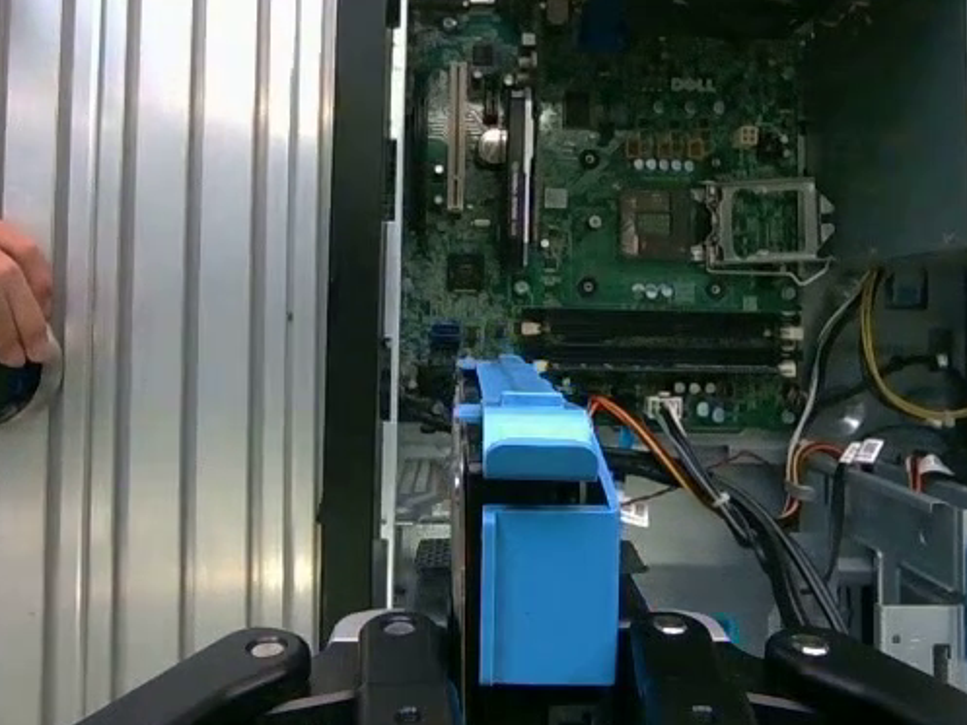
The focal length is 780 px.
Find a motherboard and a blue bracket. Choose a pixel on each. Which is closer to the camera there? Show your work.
Motherboard: pixel (615, 222), depth ≈ 45.2 cm
Blue bracket: pixel (549, 570), depth ≈ 11.1 cm
Depths: 11.1 < 45.2
Closer: blue bracket
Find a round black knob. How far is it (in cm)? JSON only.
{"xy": [4, 391], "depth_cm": 42.1}
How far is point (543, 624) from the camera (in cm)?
11.1
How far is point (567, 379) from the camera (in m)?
0.43
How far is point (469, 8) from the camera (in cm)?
45.6
